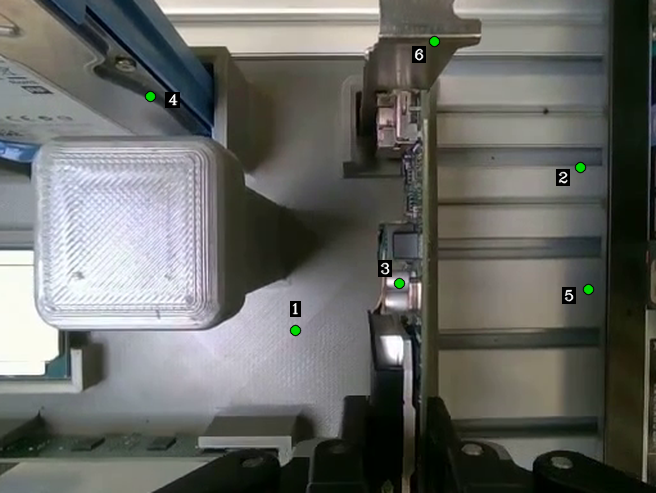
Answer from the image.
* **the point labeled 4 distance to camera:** 0.147 m.
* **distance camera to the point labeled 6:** 0.107 m.
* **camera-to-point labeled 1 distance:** 0.212 m.
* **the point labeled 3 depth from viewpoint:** 0.143 m.
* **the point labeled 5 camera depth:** 0.212 m.
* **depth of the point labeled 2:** 0.212 m.
